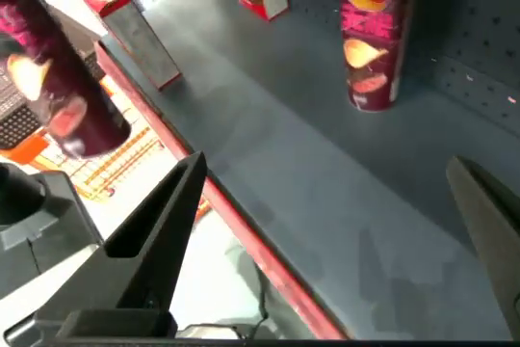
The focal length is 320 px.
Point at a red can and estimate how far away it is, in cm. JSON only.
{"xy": [376, 18], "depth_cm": 30.9}
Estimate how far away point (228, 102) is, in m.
0.48
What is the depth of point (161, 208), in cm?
9.6
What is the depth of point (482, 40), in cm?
33.0
